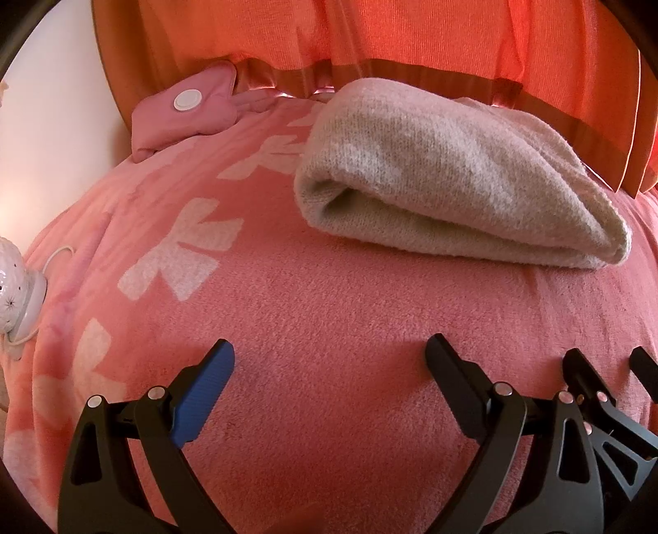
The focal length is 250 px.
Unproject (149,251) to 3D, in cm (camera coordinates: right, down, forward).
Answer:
(-15.0, -1.6, 17.7)

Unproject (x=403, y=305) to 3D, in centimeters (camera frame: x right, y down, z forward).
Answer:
(4.2, 1.9, 13.2)

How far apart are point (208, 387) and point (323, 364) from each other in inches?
2.15

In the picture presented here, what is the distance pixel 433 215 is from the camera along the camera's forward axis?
0.129m

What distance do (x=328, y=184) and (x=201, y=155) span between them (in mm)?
258

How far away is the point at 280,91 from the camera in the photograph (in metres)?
0.398

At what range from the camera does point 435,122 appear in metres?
0.110

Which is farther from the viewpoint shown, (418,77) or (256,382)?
(418,77)

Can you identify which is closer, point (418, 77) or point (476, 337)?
point (476, 337)

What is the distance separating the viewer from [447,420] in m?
0.092

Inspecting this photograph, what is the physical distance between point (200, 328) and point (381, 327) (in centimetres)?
10.0

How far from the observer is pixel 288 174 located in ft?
0.723

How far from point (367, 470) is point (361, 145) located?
153 millimetres

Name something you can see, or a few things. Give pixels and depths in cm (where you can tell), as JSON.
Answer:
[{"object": "orange curtain", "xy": [411, 37]}, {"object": "cream knitted garment", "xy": [444, 173], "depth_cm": 11.1}, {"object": "white round cap", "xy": [187, 100], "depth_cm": 32.3}, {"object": "cord", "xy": [57, 252]}, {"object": "pink blanket", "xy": [329, 328], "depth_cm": 12.7}]

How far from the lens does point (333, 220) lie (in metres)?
0.146

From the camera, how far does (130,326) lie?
13.1 centimetres

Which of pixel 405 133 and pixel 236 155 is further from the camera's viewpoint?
pixel 236 155

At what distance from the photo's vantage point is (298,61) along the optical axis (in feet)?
1.068
